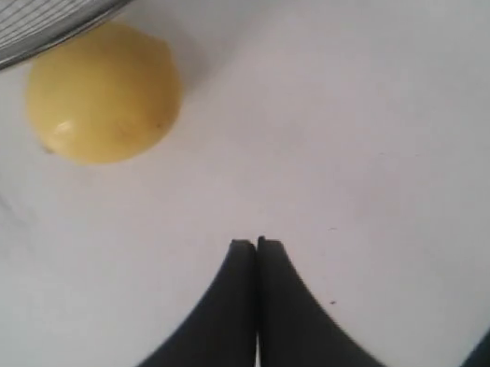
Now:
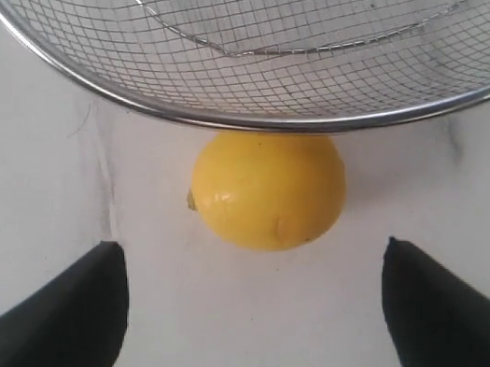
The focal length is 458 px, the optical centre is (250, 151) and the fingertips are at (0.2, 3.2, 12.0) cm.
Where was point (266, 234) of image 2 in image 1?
[119, 140]
